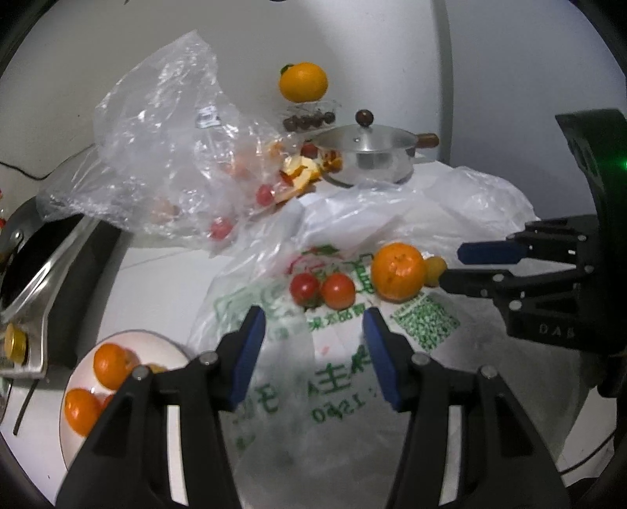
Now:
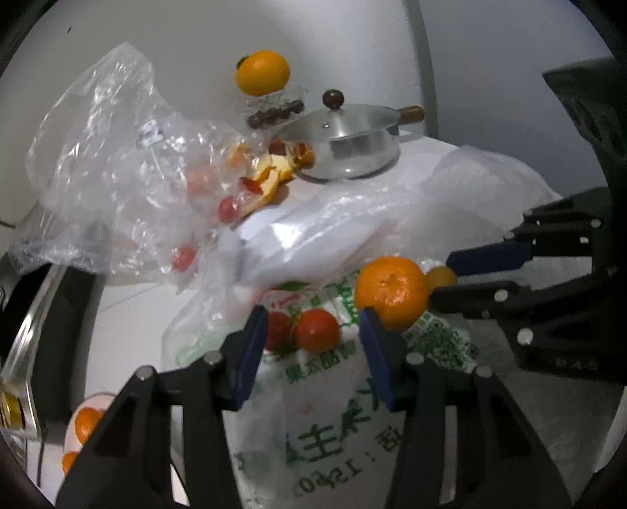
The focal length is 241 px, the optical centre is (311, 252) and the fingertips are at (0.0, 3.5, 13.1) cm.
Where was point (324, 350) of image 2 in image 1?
[341, 308]
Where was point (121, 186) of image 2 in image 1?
[176, 157]
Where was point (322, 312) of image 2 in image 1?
[343, 277]
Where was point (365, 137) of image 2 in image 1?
[386, 154]
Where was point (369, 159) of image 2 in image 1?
[388, 173]
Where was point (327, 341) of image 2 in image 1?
[345, 300]
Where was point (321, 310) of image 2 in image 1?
[343, 276]
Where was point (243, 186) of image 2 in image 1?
[280, 178]
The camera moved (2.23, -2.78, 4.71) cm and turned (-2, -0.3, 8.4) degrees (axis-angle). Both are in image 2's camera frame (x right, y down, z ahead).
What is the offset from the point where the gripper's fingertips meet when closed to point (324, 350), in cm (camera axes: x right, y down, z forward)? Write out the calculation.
Match in image 1: (341, 308)
Lens distortion: too large to triangulate
Estimated depth ≈ 13.4 cm
Right of the camera ≈ 0.8 cm
Down from the camera ≈ 5.8 cm
From the fingertips = (right, down, depth) - fingertips = (0.8, 5.8, 13.4) - (0.0, 3.5, 13.1) = (0.8, 2.3, 0.3) cm
Would the fingertips close on that exact spot? no
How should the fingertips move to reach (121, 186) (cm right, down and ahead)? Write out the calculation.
Match in image 1: (176, 157)
Lens distortion: too large to triangulate
Estimated depth ≈ 17.6 cm
Right of the camera ≈ -18.8 cm
Down from the camera ≈ -6.5 cm
From the fingertips = (right, down, depth) - fingertips = (-18.8, -6.5, 17.6) - (0.0, 3.5, 13.1) = (-18.8, -10.0, 4.5) cm
Would the fingertips close on that exact spot? no
